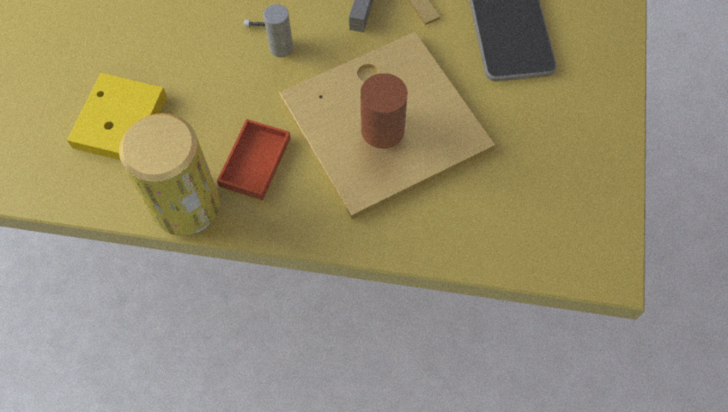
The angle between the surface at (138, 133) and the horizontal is 0 deg.
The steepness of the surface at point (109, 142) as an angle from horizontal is 0 deg.
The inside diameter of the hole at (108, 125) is 0.4 in.
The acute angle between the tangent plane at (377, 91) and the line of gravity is 90 deg.
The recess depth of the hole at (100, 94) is 0.3 in.
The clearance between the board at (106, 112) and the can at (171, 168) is 1.6 in.
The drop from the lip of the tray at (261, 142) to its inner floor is 0.4 in.
